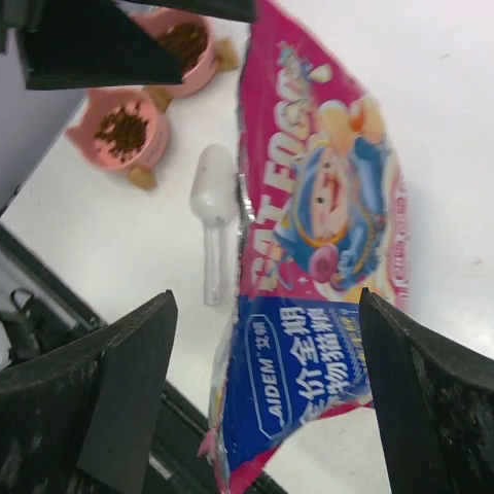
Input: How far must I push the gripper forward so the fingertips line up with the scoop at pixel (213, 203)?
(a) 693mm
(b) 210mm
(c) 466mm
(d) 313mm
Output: d
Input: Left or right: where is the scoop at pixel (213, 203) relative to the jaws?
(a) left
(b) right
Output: a
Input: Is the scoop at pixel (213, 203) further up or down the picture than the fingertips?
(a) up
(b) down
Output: a
